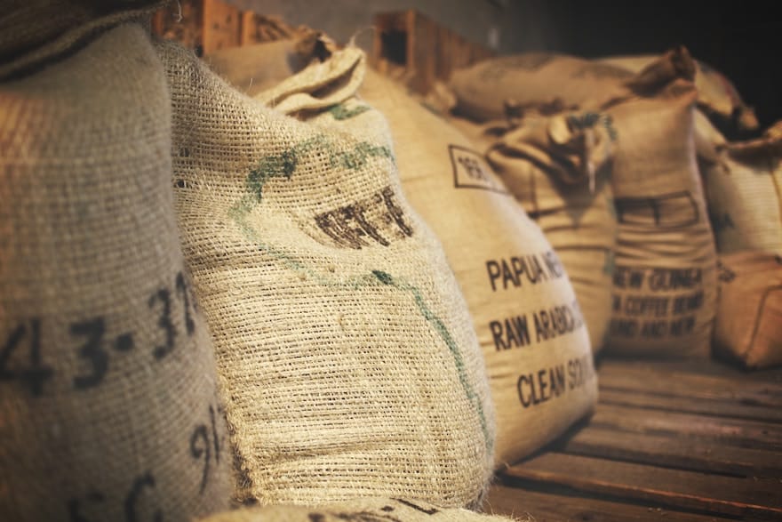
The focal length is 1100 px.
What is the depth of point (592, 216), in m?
2.675
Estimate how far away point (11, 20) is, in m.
1.371
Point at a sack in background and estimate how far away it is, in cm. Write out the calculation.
Position in the image: (325, 299)
Edge pixels: (179, 46), (410, 494)
Size in the image = √((410 − 179)² + (494 − 46)²) = 504 px
Physical size ≈ 74.7 cm
Depth = focal length × physical size / size in the image = 1100 × 74.7 / 504 = 163.0 cm
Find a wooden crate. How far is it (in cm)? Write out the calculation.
Position in the image: (420, 49)
Edge pixels: (374, 40), (492, 55)
Size in the image = √((492 − 374)² + (55 − 40)²) = 119 px
Physical size ≈ 38.4 cm
Depth = focal length × physical size / size in the image = 1100 × 38.4 / 119 = 355.0 cm
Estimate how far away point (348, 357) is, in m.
1.599
